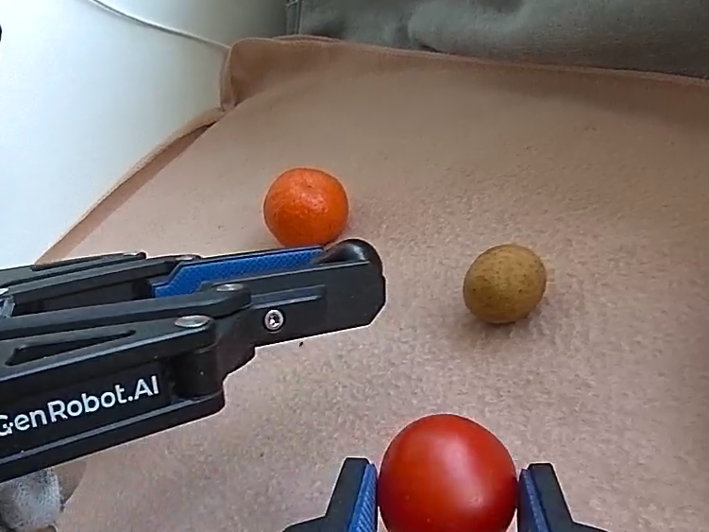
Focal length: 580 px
Q1. With one ping from a sonar on the camera, would it pick up the echo off the matte brown round fruit at column 507, row 278 before the one off the tomato at column 448, row 487?
A1. No

Q2. In OpenGL-style texture coordinates with v = 0 at the bottom of the image, which has the smaller v, the small orange fruit at column 307, row 201 or the tomato at column 448, row 487?
A2. The tomato

Q3. If a card slides sideways across the lens and the small orange fruit at column 307, row 201 is still visible after the matte brown round fruit at column 507, row 278 is hidden, which side did the card come from, right or left?
A3. Right

Q4. For a person standing opposite the camera and facing it, which side of the matte brown round fruit at column 507, row 278 is the small orange fruit at column 307, row 201 on from their point of view, left or right?
A4. Right

